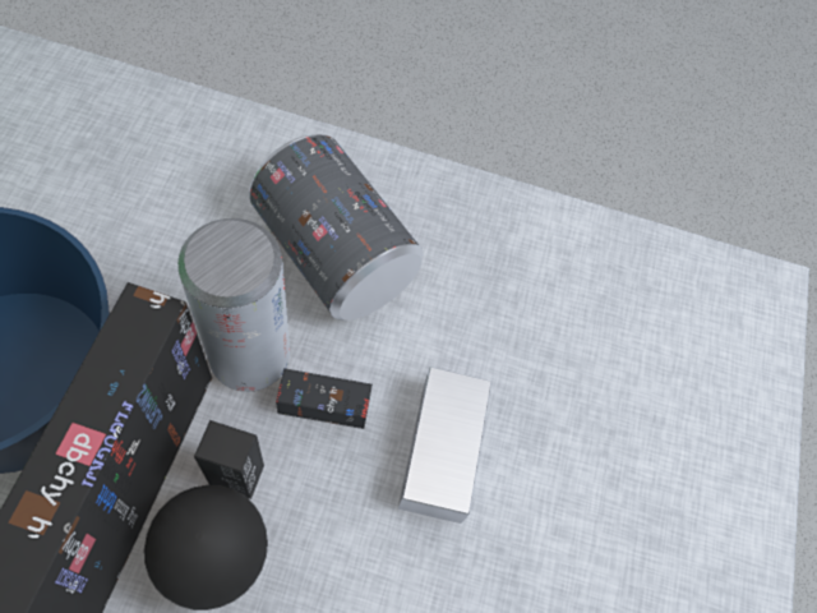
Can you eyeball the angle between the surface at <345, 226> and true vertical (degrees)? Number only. 78
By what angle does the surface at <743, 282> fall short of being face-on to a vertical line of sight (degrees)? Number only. 0
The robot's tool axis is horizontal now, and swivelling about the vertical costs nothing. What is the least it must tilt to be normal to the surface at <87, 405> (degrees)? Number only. 90
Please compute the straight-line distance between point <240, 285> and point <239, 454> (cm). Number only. 9.5
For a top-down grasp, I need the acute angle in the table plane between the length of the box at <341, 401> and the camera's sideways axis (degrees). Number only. 9
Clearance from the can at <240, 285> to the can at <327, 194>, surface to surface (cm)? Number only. 2.7
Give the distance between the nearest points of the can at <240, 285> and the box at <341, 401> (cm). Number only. 0.3
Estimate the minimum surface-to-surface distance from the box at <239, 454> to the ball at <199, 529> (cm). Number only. 0.4
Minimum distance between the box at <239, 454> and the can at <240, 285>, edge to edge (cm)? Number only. 4.0
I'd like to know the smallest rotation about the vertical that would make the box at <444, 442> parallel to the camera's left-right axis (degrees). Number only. 78
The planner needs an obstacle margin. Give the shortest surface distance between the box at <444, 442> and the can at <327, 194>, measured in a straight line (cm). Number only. 6.1
